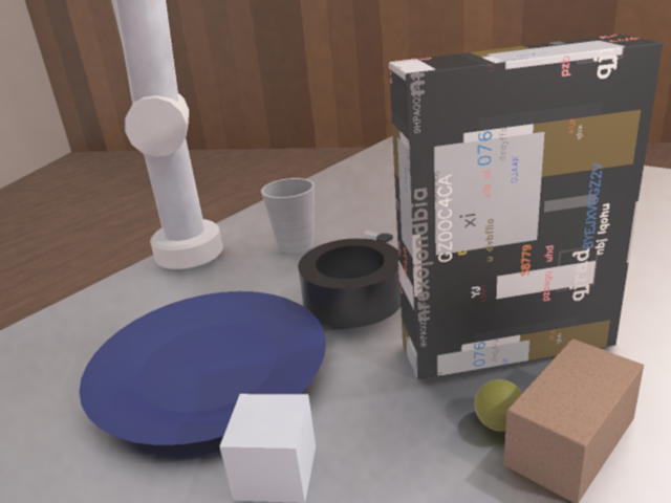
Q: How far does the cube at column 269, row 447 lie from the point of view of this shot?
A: 40.4 centimeters
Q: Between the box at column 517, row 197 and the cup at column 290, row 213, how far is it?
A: 34.4 centimeters
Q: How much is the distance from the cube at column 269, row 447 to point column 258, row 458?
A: 1.4 centimeters
